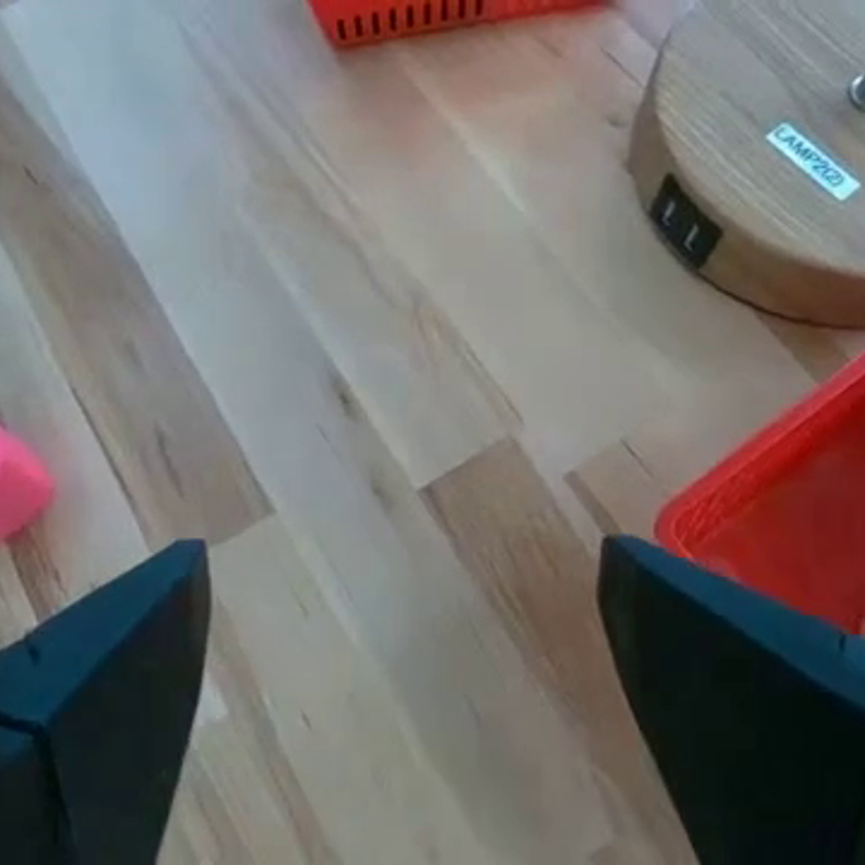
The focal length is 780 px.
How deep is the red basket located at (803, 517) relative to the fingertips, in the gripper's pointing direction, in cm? Around 12.4 centimetres forward.
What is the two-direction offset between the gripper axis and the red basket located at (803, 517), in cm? Go 13.3 centimetres right and 5.5 centimetres down.
